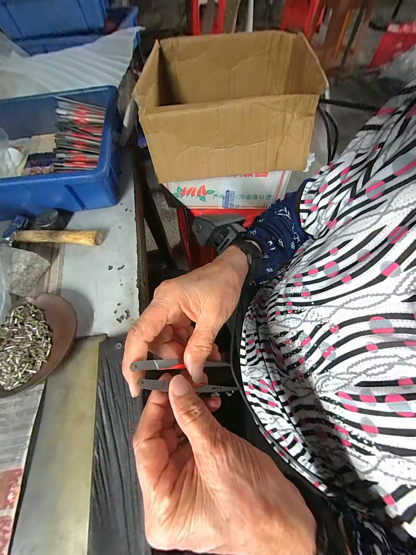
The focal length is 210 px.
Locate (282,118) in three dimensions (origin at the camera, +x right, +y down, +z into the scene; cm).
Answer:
(11.6, -24.9, 32.9)

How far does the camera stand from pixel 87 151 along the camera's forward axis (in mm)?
401

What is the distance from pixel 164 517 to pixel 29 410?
19.5cm

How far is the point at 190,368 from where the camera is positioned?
0.168 m

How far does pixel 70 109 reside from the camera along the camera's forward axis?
42.4cm

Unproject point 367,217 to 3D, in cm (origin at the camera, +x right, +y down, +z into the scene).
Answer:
(13.6, -5.1, 18.0)

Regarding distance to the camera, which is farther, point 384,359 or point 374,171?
point 374,171

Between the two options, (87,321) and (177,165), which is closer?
(87,321)

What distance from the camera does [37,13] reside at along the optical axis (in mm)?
518

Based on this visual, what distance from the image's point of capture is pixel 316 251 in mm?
234

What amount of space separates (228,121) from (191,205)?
0.219 metres

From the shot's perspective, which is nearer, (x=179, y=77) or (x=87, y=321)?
(x=87, y=321)

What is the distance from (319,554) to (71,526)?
0.200 meters

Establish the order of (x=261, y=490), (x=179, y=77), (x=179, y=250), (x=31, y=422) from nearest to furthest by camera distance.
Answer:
(x=261, y=490), (x=31, y=422), (x=179, y=77), (x=179, y=250)

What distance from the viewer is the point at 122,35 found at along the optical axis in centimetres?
52.4

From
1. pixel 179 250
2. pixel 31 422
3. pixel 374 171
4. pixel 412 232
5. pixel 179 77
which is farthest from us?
pixel 179 250

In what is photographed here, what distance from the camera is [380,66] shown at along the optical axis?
182.4cm

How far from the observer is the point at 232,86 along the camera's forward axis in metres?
0.520

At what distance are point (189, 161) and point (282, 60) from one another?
0.332 m

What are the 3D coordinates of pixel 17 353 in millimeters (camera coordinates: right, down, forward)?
(-214, 86, 237)

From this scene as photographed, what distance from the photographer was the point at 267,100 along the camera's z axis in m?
0.314

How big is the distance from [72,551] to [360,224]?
1.203 ft

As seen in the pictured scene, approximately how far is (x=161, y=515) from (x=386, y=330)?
0.193 meters
